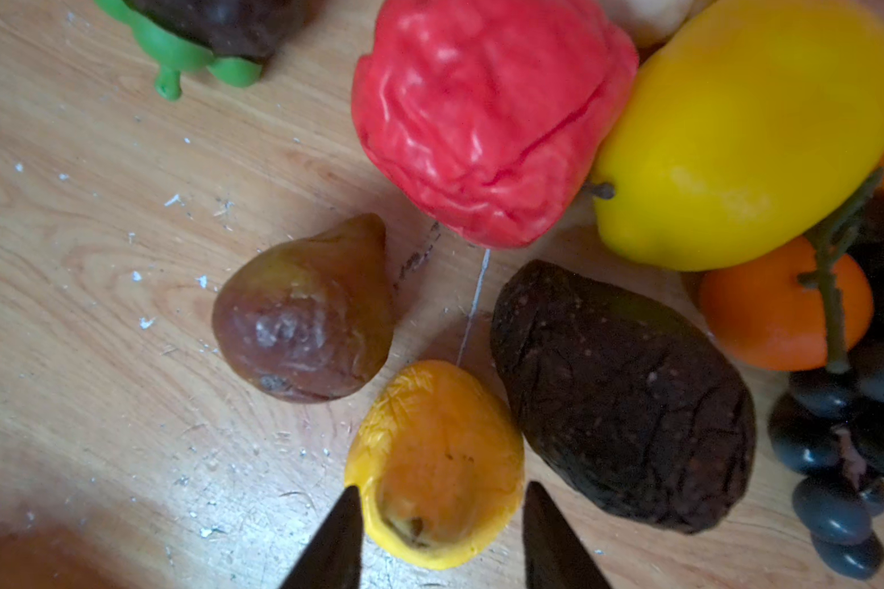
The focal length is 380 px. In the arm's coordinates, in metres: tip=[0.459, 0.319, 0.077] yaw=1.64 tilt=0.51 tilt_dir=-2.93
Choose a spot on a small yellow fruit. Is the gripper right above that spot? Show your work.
Small yellow fruit: at (435, 460)
Spot straight below the gripper: (440, 492)
Gap right in the image ~ -0.002 m
Gap up in the image ~ 0.006 m
Image right, in the arm's axes = (cos(yaw), sin(yaw)) = (cos(1.64), sin(1.64)) = (-0.069, 0.998)
Image up, in the arm's axes = (-sin(yaw), cos(yaw)) = (-0.998, -0.069)
Move = gap right * image right + gap up * image up = -0.002 * (-0.069, 0.998) + 0.006 * (-0.998, -0.069) = (-0.006, -0.002) m
Target = tip + move = (0.459, 0.319) + (-0.006, -0.002) = (0.453, 0.317) m
Length of the move = sqrt((-0.006)**2 + (-0.002)**2) = 0.006 m
Lined up (within 0.02 m)? 0.006 < 0.02, so yes
